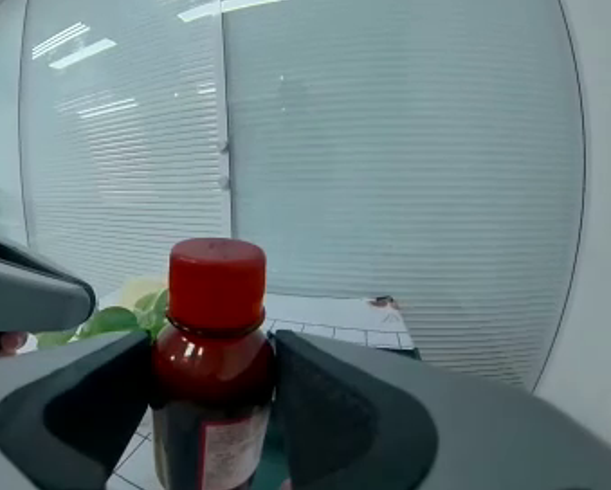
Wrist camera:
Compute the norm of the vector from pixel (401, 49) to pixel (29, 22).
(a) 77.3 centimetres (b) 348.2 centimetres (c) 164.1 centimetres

c

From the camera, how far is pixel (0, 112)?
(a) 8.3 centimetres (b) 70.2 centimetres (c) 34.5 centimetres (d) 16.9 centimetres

b

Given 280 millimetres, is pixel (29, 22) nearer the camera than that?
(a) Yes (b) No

b

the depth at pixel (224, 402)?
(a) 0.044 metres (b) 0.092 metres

b

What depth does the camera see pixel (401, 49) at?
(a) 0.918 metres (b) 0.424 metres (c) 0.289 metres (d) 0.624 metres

d

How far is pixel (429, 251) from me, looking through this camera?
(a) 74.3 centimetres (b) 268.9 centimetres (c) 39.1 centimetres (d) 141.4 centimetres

a

